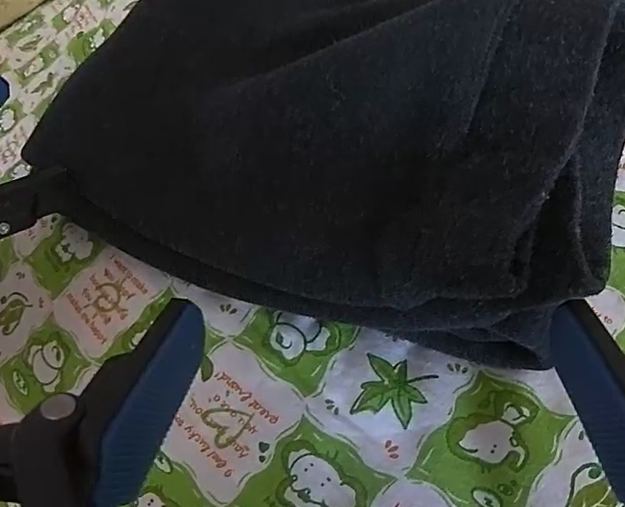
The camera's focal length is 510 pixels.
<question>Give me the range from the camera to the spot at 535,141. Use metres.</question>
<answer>About 0.117 m.</answer>
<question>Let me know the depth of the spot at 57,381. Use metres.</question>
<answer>About 0.195 m.</answer>
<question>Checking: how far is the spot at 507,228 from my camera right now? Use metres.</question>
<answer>About 0.115 m.</answer>
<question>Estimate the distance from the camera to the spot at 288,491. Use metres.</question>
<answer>About 0.158 m.</answer>
